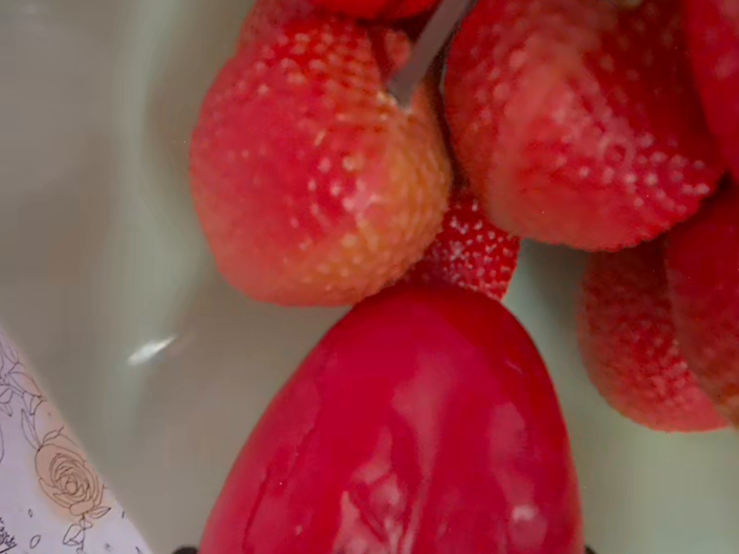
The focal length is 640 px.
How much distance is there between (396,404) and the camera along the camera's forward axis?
8.0 centimetres

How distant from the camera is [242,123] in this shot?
0.083m

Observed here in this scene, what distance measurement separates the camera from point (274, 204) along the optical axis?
8.2 centimetres

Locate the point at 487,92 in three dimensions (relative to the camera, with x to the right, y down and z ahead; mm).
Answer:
(14, -21, 74)

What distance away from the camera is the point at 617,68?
0.067m

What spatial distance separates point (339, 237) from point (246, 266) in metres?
0.015

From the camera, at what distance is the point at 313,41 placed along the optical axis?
8.2cm

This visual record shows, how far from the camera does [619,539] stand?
130 mm

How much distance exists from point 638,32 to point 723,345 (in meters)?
0.036

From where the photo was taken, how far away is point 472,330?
8.5 centimetres

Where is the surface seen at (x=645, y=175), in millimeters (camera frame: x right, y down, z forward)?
(32, -11, 71)

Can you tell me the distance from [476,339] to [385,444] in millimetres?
18

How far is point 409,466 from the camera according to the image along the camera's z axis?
0.077 metres

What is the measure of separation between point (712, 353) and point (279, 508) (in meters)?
0.055

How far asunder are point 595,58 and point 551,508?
0.050 m

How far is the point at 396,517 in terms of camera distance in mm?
76

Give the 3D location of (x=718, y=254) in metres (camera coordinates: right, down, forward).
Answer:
(0.041, -0.003, 0.074)
